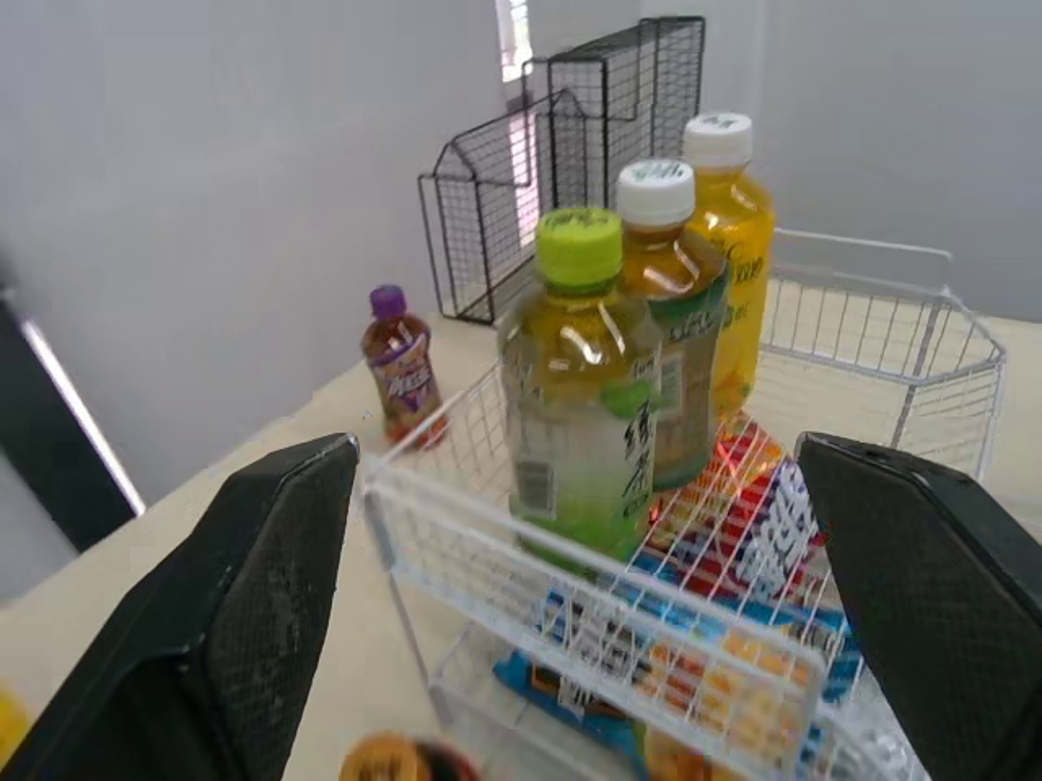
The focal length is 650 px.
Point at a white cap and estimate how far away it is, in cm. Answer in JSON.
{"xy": [656, 187], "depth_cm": 24.8}
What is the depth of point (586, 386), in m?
0.230
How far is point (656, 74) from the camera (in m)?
0.782
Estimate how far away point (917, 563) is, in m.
0.072
